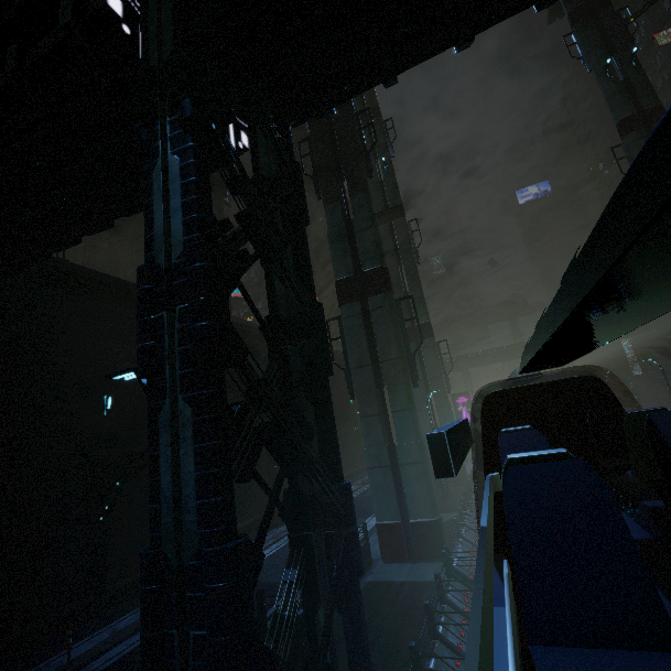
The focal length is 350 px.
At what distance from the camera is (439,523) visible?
1135 cm

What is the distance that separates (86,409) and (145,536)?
251 inches

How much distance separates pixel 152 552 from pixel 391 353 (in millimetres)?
10265

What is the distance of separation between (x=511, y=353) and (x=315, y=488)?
53041 millimetres

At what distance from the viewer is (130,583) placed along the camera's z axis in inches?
560

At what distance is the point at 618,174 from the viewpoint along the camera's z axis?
77.2m

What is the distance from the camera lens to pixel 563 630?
1420mm

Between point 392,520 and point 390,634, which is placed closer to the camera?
point 390,634

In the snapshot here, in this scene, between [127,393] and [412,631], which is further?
[127,393]

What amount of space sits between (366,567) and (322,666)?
8410 millimetres

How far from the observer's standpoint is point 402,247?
80.6 ft

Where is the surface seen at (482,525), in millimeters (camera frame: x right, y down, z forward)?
(1276, 1639, 3052)

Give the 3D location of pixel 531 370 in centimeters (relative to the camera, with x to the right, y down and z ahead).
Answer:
(282, 50, 501)

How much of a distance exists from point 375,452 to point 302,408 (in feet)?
23.9

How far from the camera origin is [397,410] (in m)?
12.4

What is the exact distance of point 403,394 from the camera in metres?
12.4

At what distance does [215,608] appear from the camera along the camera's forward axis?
2.99 m

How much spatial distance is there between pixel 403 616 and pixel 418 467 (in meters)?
4.20

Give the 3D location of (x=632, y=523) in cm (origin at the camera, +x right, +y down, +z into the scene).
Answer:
(314, 198, 367)

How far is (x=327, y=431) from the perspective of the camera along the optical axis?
570 centimetres

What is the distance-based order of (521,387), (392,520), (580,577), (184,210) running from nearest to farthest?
(580,577) → (184,210) → (521,387) → (392,520)

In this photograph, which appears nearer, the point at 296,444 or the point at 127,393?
the point at 296,444

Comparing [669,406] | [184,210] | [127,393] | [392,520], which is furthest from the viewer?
[669,406]
